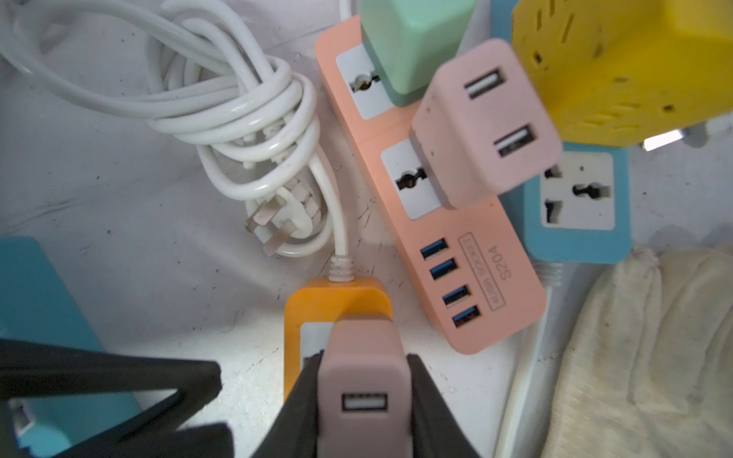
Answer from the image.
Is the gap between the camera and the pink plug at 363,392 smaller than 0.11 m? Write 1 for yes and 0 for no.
1
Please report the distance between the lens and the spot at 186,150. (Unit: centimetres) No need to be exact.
It's roughly 15 cm from the lens.
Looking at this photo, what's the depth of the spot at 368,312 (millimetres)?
It's 115 mm away.
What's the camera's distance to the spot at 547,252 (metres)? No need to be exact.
0.12 m, roughly.
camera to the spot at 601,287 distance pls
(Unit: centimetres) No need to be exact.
The spot at 601,287 sits about 13 cm away.
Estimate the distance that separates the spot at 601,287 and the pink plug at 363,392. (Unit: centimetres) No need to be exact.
14 cm
